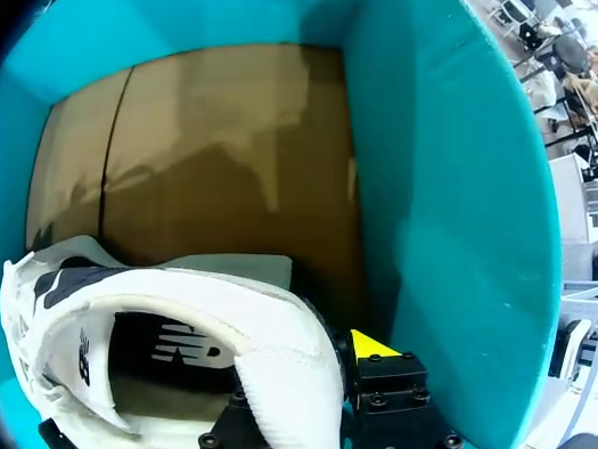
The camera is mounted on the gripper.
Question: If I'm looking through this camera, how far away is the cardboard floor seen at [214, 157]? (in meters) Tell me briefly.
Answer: Somewhere near 0.163 m.

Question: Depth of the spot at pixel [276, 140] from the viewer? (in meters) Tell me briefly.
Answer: I'd say 0.170 m.

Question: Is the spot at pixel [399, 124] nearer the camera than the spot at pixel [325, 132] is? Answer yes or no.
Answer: Yes

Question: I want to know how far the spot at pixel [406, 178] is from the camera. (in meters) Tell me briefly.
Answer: It's 0.114 m away.

